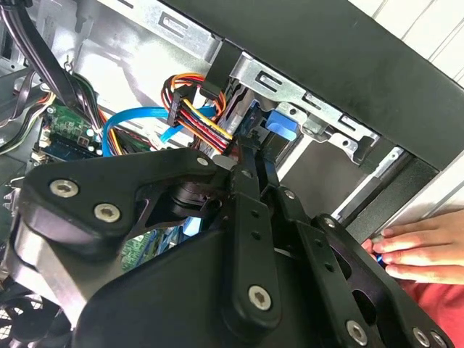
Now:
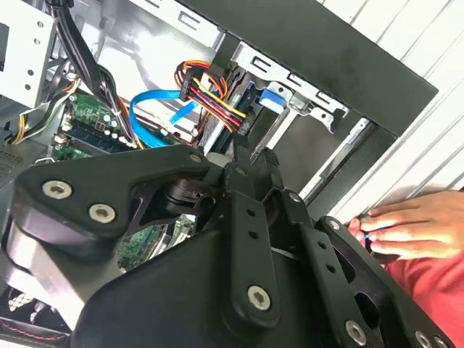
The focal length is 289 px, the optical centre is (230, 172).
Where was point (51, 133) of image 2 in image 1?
[29, 149]
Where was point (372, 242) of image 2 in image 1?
[387, 265]
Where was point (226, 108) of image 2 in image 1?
[223, 135]
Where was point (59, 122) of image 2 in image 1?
[37, 136]
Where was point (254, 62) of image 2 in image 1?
[259, 79]
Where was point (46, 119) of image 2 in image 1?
[22, 133]
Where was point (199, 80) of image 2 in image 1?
[190, 101]
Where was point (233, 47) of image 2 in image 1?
[232, 59]
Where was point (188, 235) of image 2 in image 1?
hidden
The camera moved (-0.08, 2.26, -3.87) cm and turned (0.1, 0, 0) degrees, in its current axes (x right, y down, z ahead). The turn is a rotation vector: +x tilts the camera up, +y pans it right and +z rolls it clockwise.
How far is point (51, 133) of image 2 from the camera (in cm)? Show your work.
Same point in image 1: (29, 149)
Lens distortion: small
Without the rotation = (29, 149) rotated by (-0.1, 0, 0) degrees = (29, 150)
Disparity in x = 29 - 51 = -22 px
Pixels from centre = 29 - 230 = -201 px
Depth = (focal length * move right - pixels from centre * move ahead) / disparity = (289 * (-0.08) - (-201) * (-3.87)) / (-22) = (-23.12 - 777.87) / (-22) = -800.99 / (-22) = 36.4 cm
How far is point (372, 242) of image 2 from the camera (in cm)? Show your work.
Same point in image 1: (387, 265)
Lens distortion: small
Without the rotation = (387, 265) rotated by (-0.1, 0, 0) degrees = (387, 266)
Disparity in y = 266 - 242 = 24 px
Pixels from centre = 266 - 172 = 94 px
Depth = (focal length * move down - pixels from centre * move ahead) / disparity = (289 * 2.26 - 94 * (-3.87)) / 24 = (653.14 - (-363.78)) / 24 = 1016.92 / 24 = 42.4 cm
